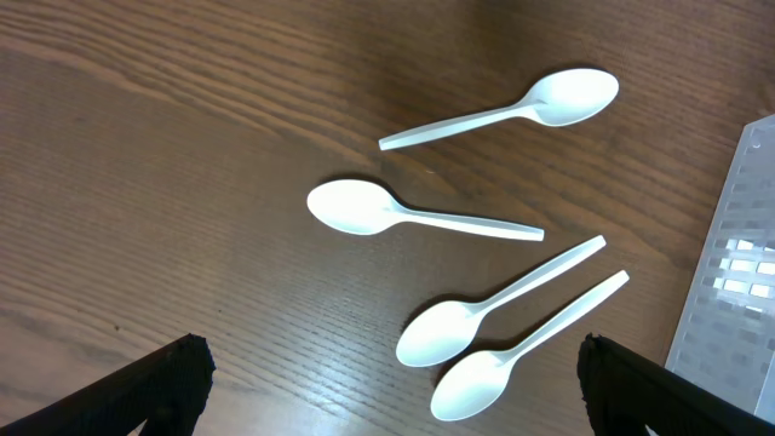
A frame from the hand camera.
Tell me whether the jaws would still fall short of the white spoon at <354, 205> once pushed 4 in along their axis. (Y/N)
Y
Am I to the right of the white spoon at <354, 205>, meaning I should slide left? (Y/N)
Y
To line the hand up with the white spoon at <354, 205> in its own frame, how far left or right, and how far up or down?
left by 1.0 in / down by 1.6 in
